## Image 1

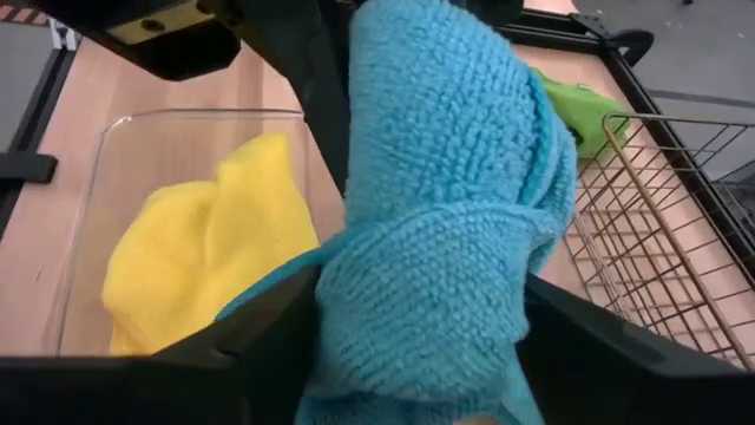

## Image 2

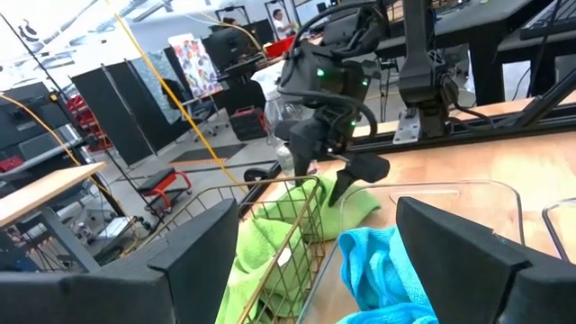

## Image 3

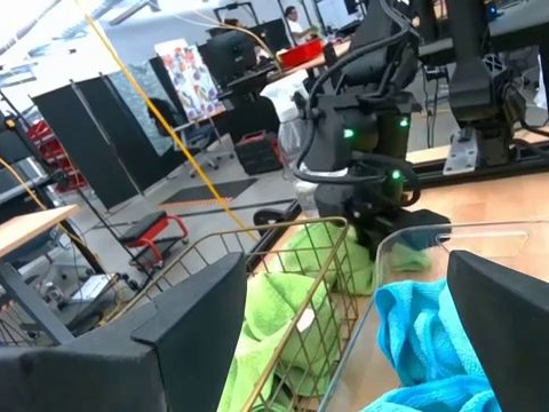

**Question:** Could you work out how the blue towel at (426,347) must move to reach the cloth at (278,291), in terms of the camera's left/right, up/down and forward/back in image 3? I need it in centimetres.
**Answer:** left by 12.1, up by 1.2, forward by 13.4

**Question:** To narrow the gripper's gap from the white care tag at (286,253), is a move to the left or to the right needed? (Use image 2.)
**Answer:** left

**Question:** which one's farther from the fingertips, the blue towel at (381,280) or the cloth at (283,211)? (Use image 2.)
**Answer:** cloth

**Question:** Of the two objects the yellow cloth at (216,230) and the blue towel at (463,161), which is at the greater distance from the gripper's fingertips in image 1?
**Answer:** yellow cloth

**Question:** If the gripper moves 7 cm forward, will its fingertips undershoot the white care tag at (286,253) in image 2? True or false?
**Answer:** true

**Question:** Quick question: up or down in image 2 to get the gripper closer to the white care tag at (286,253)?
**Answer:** down

